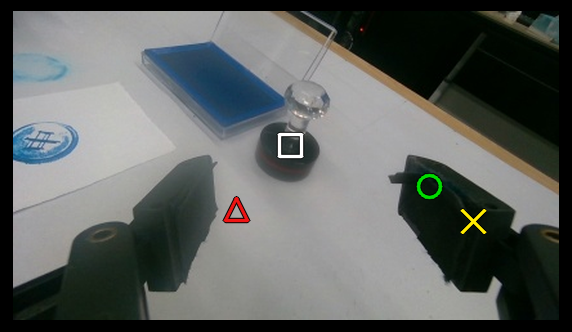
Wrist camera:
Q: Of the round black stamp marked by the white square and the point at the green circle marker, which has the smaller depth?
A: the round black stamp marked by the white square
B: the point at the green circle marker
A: B
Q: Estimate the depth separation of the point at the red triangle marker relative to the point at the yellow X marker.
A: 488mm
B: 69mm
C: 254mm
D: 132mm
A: D
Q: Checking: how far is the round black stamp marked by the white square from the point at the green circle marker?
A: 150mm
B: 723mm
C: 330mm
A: A
